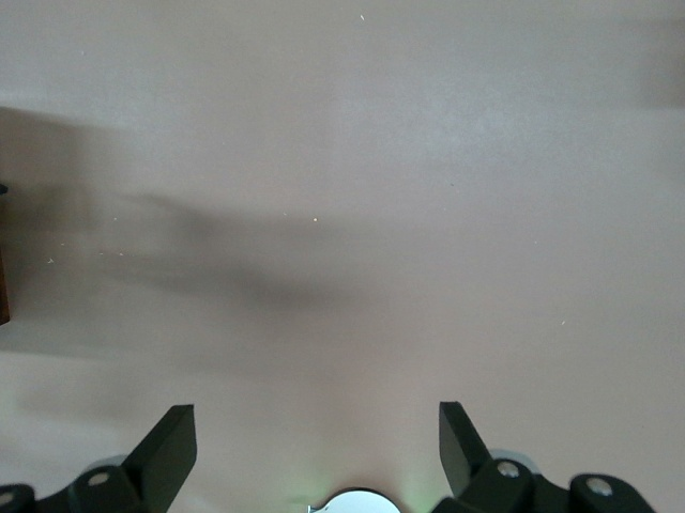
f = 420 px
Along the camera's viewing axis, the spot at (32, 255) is 658 mm out.
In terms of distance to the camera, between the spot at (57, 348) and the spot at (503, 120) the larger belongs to the spot at (57, 348).
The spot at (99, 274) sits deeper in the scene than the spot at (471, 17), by 132 mm.
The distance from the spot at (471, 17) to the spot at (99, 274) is 658 mm.
